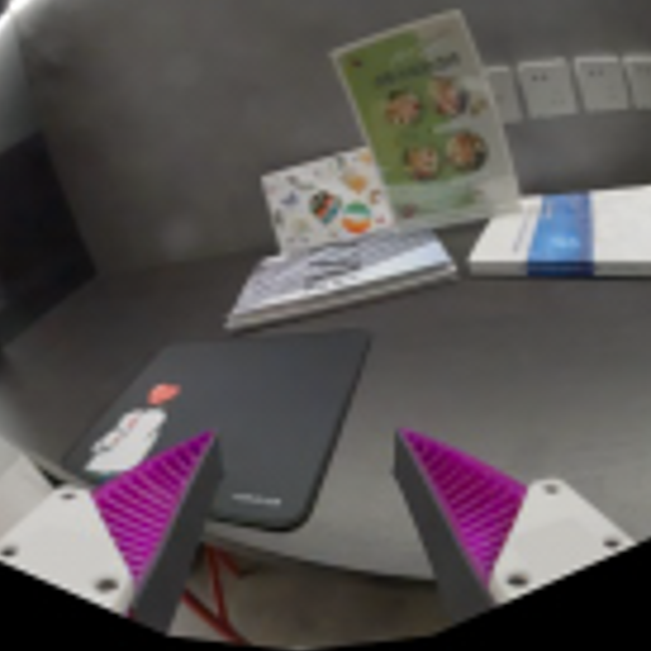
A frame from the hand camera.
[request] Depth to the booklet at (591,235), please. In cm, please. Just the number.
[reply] 42.6
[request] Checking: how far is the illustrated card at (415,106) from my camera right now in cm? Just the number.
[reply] 53.4
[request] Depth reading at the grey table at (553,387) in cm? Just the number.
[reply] 29.4
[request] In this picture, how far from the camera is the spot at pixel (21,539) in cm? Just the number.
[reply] 6.9
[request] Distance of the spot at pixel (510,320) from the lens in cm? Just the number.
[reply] 38.9
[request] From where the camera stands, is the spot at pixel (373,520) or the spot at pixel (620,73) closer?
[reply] spot at pixel (373,520)
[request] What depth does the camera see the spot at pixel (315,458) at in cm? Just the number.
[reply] 30.8
